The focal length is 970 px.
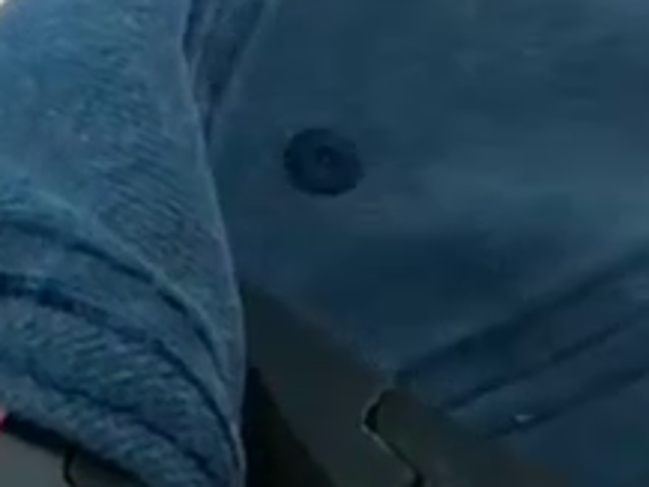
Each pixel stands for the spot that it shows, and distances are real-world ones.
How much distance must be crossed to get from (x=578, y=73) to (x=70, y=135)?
0.225 feet

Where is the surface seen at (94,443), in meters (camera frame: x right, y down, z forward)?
(-0.016, 0.014, 0.066)

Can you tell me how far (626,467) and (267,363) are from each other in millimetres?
55

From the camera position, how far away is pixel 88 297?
0.254ft

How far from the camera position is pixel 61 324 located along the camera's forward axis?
3.00 inches

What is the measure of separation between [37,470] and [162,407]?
0.012m

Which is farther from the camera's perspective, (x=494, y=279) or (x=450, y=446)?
(x=494, y=279)

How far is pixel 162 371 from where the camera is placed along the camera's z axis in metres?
0.075

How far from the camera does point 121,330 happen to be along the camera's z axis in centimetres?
7.7

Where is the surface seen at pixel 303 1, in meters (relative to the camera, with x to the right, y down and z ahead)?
(-0.003, -0.029, 0.117)

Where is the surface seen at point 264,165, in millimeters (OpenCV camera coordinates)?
(-7, -9, 117)

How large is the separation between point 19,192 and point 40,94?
0.012 metres

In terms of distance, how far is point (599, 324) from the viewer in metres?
0.123

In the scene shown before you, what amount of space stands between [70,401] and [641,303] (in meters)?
0.076

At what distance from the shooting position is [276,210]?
11.8cm

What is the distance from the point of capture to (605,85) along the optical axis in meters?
0.128

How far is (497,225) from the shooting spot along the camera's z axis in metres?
0.123

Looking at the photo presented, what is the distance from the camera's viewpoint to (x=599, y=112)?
12.8cm
